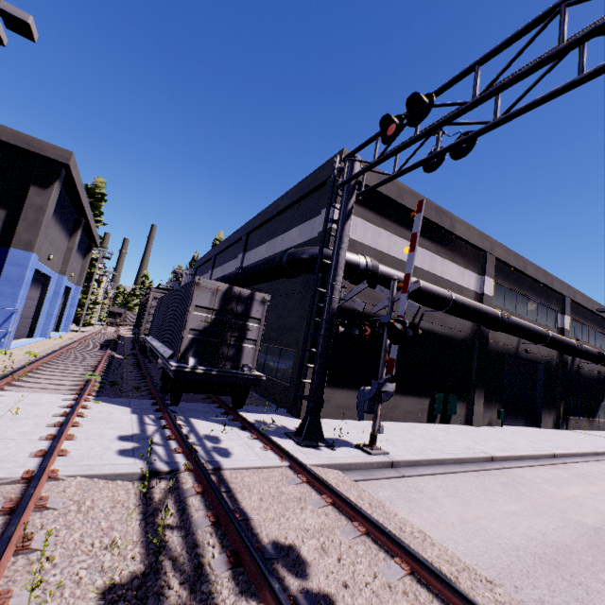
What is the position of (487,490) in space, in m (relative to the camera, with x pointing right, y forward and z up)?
(4.89, 8.00, -4.96)

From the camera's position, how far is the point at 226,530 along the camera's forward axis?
4055mm

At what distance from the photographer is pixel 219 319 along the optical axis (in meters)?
9.59

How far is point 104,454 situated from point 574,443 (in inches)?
878

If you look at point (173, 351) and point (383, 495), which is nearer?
point (383, 495)

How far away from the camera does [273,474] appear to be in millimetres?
6152

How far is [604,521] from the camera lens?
730 centimetres

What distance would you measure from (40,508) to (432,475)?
8526 millimetres

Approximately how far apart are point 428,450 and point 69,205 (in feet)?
88.2

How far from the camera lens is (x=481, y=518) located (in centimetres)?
630

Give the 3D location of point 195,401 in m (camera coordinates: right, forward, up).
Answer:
(-3.93, 11.08, -3.62)

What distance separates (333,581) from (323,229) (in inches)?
332

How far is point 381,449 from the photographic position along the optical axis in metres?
8.63

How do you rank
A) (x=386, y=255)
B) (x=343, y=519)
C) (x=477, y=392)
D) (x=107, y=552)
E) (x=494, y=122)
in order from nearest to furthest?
(x=107, y=552) → (x=343, y=519) → (x=494, y=122) → (x=386, y=255) → (x=477, y=392)

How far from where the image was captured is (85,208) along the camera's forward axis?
22750 mm

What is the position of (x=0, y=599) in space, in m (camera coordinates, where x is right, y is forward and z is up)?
(-2.55, 2.55, -2.51)

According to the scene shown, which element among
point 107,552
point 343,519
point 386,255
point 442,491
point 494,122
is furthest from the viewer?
point 386,255

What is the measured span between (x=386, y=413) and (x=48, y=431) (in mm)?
11793

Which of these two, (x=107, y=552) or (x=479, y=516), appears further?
(x=479, y=516)

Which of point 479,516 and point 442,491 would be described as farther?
point 442,491

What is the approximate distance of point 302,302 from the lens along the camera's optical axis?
42.9ft

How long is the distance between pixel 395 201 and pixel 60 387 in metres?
15.0

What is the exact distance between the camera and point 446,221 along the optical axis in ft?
52.1
